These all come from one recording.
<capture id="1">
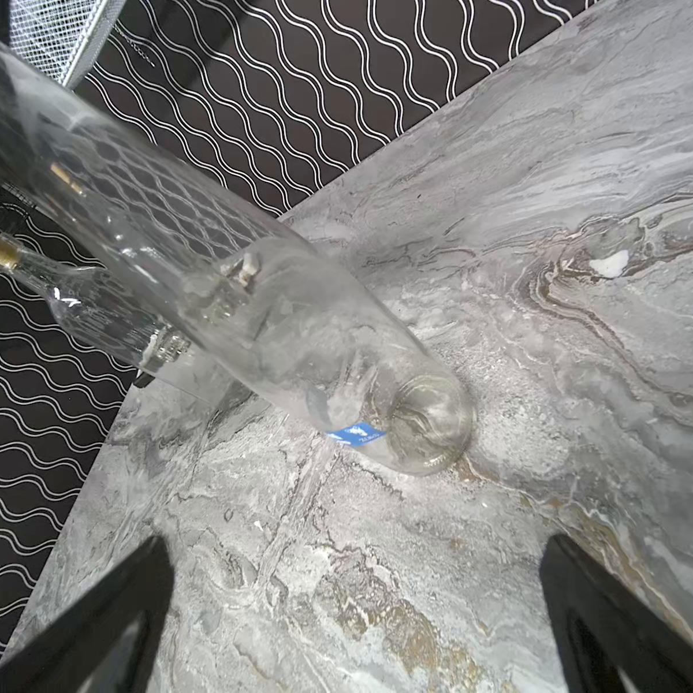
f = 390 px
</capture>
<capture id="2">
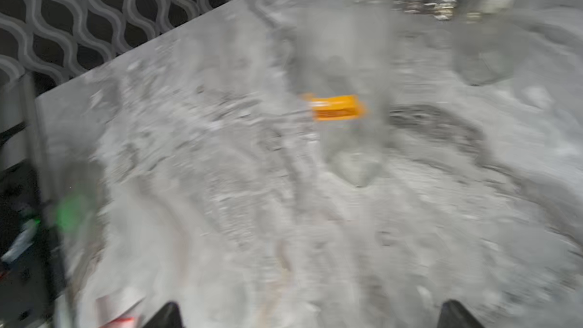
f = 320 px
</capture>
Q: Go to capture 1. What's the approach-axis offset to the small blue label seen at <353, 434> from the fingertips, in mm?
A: 97
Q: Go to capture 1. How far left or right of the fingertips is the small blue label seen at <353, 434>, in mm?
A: left 5
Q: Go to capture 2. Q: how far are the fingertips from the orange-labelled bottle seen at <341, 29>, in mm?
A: 153
